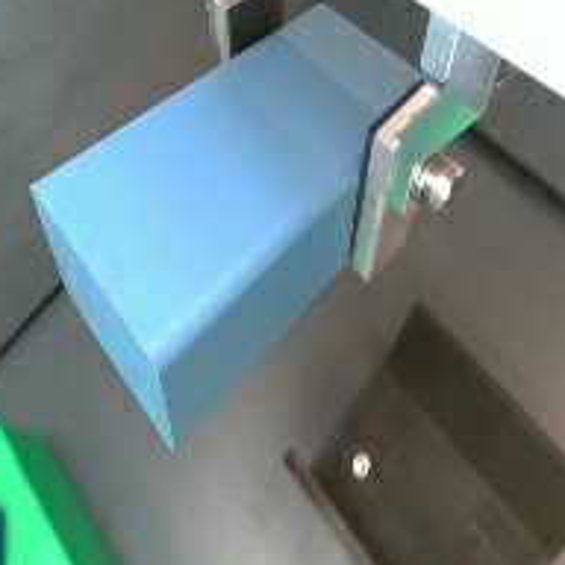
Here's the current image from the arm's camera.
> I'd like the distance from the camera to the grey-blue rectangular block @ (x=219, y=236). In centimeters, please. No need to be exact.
About 11 centimeters
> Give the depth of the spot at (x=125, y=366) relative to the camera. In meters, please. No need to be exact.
About 0.12 meters
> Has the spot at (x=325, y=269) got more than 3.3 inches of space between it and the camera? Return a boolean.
True
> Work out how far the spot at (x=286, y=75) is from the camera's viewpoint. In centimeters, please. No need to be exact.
About 14 centimeters
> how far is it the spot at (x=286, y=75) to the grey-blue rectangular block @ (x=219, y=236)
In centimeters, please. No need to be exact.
About 5 centimeters
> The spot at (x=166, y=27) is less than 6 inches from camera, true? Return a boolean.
False
